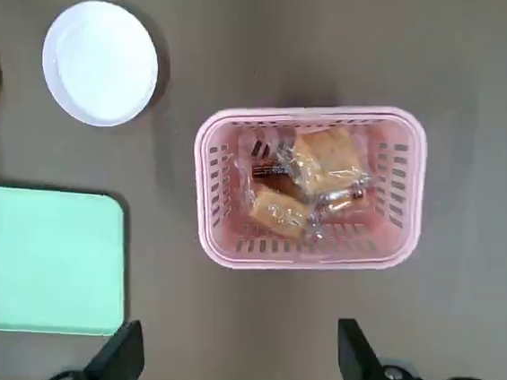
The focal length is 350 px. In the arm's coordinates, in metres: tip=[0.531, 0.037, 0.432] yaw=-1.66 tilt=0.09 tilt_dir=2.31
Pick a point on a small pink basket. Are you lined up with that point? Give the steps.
Small pink basket: pixel (308, 189)
Spot straight below the gripper: (271, 200)
Offset right in the image ≈ 0.048 m
Offset up in the image ≈ 0.014 m
Image right, in the arm's axes = (cos(yaw), sin(yaw)) = (cos(-1.66), sin(-1.66)) = (-0.089, -0.996)
Image up, in the arm's axes = (-sin(yaw), cos(yaw)) = (0.996, -0.089)
Move = offset right × image right + offset up × image up = 0.048 × (-0.089, -0.996) + 0.014 × (0.996, -0.089) = (0.010, -0.049) m
Goal = tip + move = (0.531, 0.037) + (0.010, -0.049) = (0.541, -0.012) m
Distance to move = √(0.010² + (-0.049)²) = 0.050 m
Lined up (within 0.02 m)? 0.050 ≥ 0.02, so no
